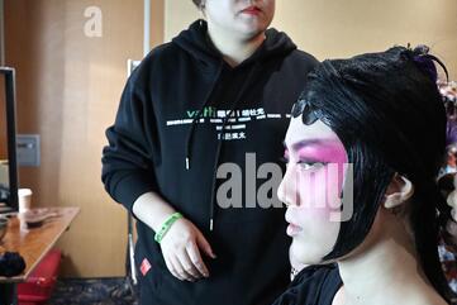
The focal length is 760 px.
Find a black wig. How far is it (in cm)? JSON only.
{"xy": [384, 139], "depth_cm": 101.7}
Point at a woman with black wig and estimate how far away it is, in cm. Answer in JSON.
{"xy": [371, 242], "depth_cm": 107.0}
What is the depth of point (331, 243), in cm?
105.6
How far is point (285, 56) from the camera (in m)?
1.31
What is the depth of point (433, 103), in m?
1.03
